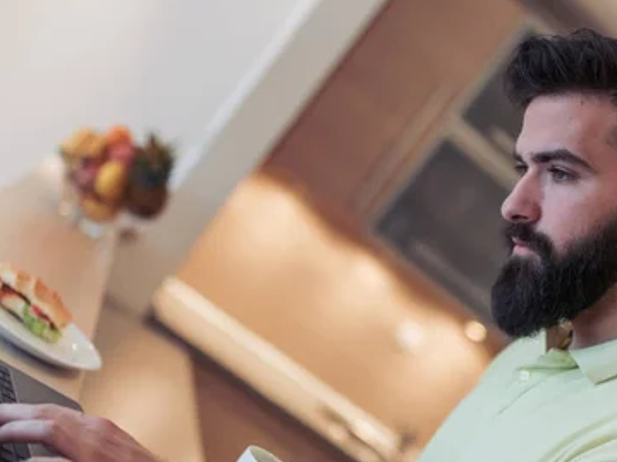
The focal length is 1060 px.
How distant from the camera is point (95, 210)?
8.16 ft

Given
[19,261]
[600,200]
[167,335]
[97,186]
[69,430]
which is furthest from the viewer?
[167,335]

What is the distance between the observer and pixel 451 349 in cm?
351

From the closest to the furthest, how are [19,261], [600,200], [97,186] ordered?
[600,200] → [19,261] → [97,186]

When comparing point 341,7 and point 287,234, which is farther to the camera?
point 287,234

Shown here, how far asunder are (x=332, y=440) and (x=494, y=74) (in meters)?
1.22

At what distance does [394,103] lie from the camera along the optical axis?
10.6 ft

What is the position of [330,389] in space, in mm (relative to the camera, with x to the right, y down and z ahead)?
(71, 502, 3352)

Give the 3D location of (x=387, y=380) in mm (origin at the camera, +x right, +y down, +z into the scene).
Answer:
(257, 487, 3433)

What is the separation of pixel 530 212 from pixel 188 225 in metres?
1.61

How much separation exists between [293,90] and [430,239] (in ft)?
2.62

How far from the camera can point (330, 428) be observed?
304 cm

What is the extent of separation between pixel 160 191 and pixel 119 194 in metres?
0.12

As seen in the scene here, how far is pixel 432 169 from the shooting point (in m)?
3.32

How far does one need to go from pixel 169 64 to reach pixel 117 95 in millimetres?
169

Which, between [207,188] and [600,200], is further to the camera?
[207,188]

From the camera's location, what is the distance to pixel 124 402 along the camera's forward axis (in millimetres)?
2171

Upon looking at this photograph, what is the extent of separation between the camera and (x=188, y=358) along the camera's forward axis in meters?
2.93

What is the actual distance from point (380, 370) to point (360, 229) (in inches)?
18.9

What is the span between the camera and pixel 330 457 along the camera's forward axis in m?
3.08

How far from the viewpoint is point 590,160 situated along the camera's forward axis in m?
1.31

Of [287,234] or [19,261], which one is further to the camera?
[287,234]

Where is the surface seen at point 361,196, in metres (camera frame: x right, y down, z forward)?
(0.16, -0.11, 3.28)
